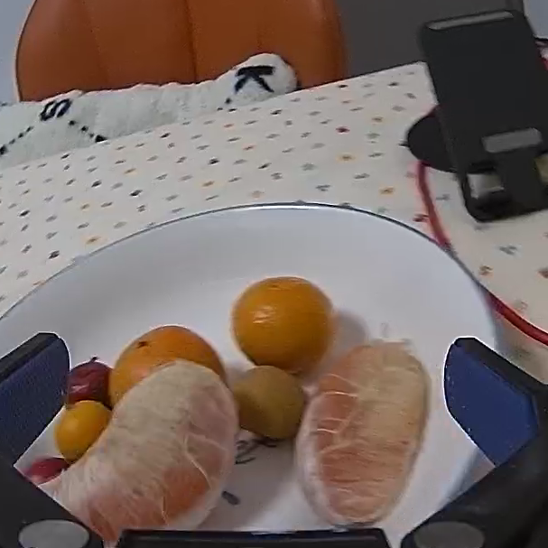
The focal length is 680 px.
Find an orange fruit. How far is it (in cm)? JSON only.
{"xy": [281, 318], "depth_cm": 23.9}
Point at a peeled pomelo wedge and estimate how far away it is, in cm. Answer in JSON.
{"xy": [361, 431], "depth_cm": 19.8}
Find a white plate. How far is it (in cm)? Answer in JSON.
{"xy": [392, 285], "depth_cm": 25.4}
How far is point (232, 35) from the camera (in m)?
0.80
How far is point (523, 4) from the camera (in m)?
1.67
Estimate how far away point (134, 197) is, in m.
0.44
